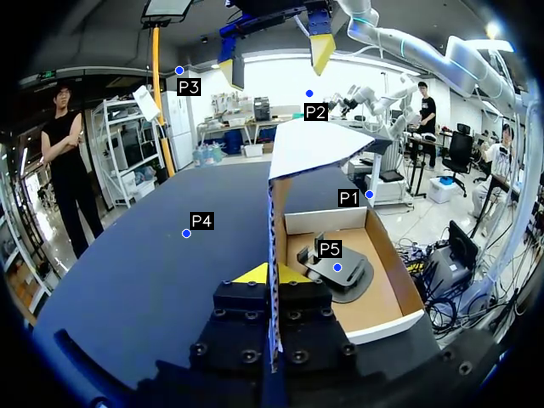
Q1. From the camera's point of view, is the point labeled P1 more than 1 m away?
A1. Yes

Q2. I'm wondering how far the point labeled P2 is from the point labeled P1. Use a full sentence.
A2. The distance separating the point labeled P1 and the point labeled P2 is roughly 3.74 m.

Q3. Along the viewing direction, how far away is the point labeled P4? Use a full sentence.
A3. The point labeled P4 has a depth from the camera of 0.32 m.

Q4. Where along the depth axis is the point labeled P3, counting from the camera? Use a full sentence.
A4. The photo places the point labeled P3 at a depth of 3.45 m.

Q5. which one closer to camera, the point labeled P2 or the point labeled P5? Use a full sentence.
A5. Of the point labeled P2 and the point labeled P5, the lower depth value goes to the point labeled P5.

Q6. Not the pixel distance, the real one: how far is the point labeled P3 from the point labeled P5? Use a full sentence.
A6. distance from the point labeled P3 to the point labeled P5 is roughly 5.52 m

